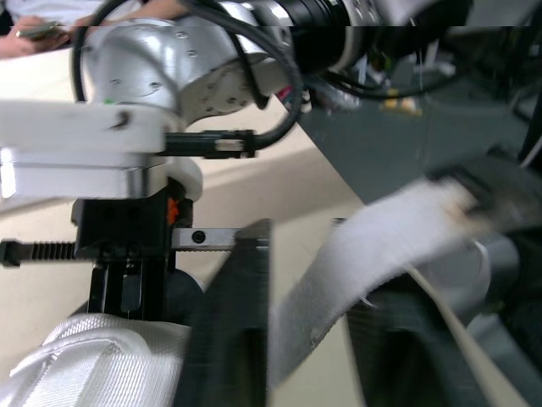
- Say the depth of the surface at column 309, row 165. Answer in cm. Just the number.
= 33.7
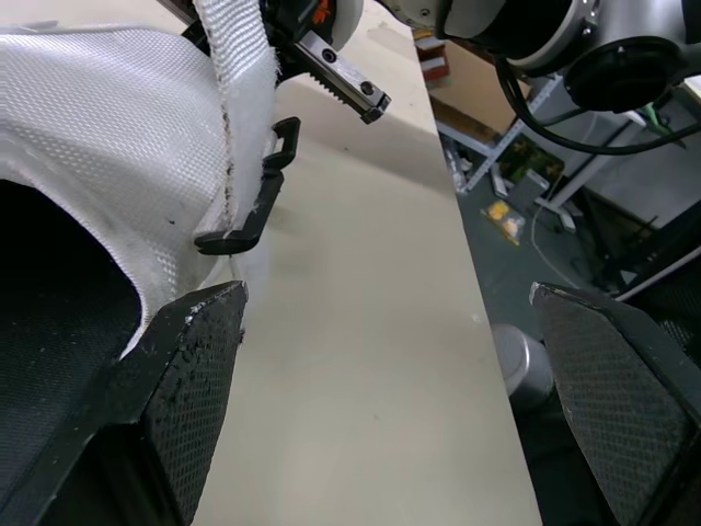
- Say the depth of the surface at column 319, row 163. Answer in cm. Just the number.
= 25.8
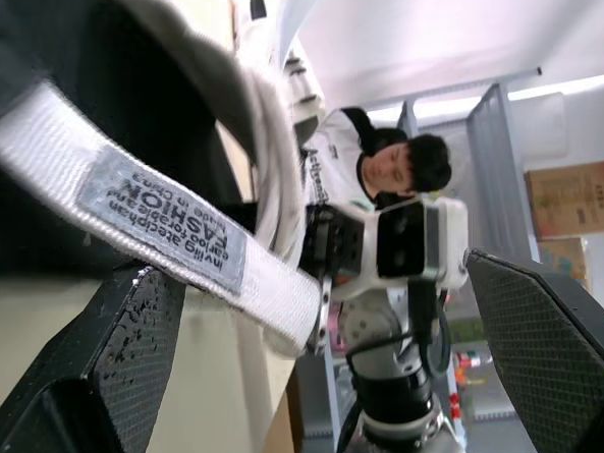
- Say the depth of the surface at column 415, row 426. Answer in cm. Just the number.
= 30.7
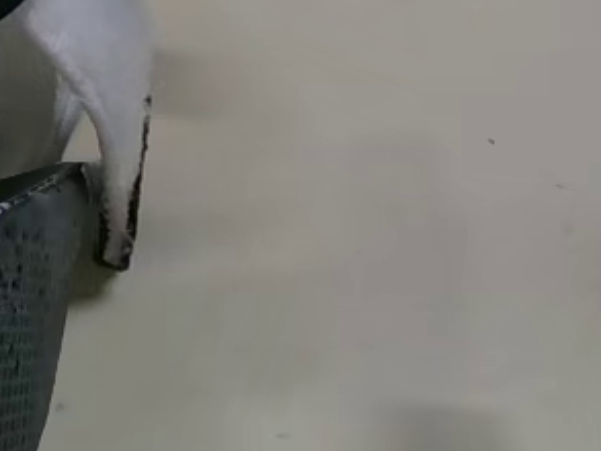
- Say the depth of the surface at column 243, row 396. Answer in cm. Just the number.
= 13.1
